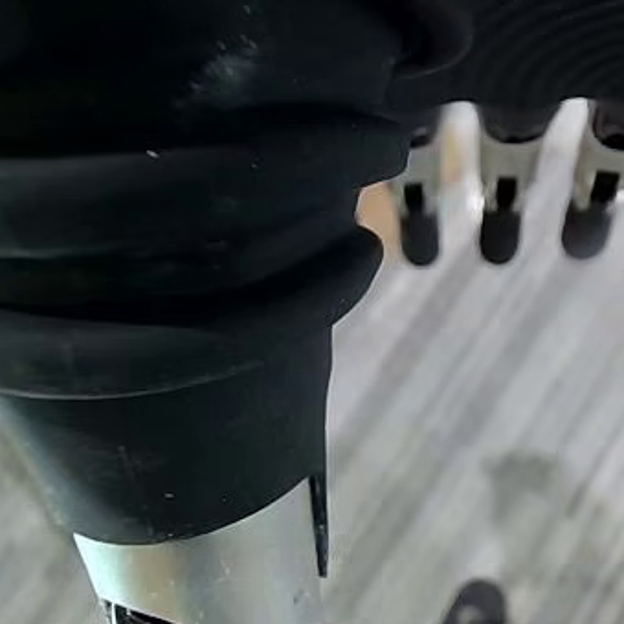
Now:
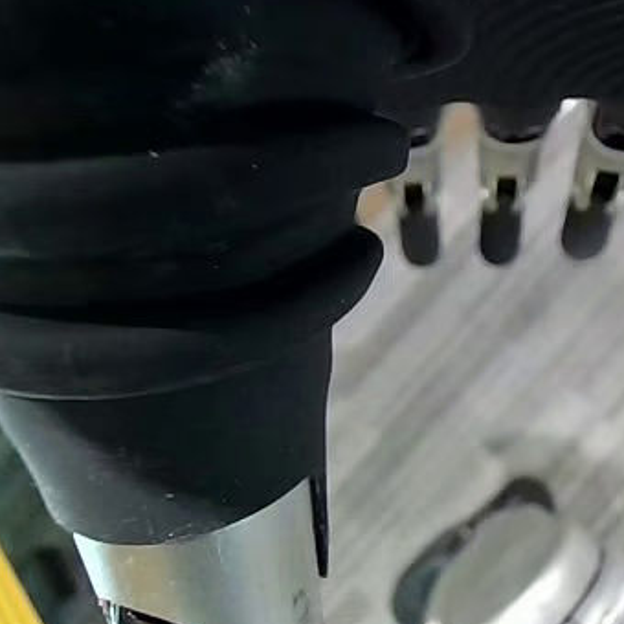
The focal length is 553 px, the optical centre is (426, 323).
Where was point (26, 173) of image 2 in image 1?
on the gripper
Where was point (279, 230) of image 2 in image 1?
on the gripper
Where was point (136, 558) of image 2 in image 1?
on the gripper
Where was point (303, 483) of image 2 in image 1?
on the gripper
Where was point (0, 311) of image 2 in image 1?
on the gripper
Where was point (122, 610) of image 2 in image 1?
on the gripper
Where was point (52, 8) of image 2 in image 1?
on the gripper
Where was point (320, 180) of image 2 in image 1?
on the gripper
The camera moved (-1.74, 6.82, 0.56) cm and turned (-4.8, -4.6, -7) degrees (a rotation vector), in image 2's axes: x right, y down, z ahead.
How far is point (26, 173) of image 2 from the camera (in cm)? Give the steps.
In image 1: it moves with the camera, so can't triangulate
Depth by eye: about 4.8 cm
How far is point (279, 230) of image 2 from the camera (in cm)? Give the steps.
In image 1: it moves with the camera, so can't triangulate
Depth by eye: about 6.4 cm
